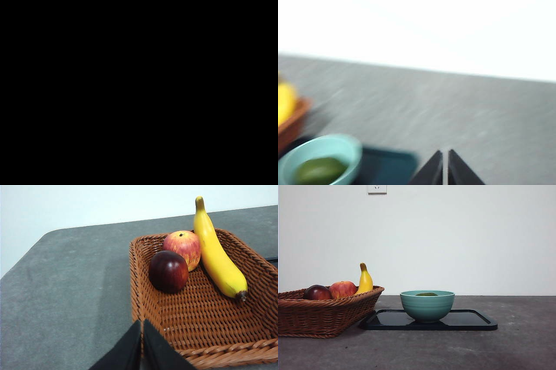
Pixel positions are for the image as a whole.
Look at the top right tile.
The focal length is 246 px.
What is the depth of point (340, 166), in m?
0.391
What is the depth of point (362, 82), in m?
0.718
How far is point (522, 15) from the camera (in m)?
0.626
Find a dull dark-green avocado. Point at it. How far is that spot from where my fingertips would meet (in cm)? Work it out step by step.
Where the fingertips would meet: pixel (446, 158), depth ≈ 12.3 cm
Dull dark-green avocado: pixel (318, 171), depth ≈ 38.2 cm
Forward = object depth - fingertip depth = 38.2 - 12.3 = 25.9 cm
Right of the fingertips ≈ -19.4 cm
Down from the fingertips ≈ 8.2 cm
Total distance = √(forward² + right² + down²) = √(25.9² + (-19.4)² + 8.2²) = 33.4 cm
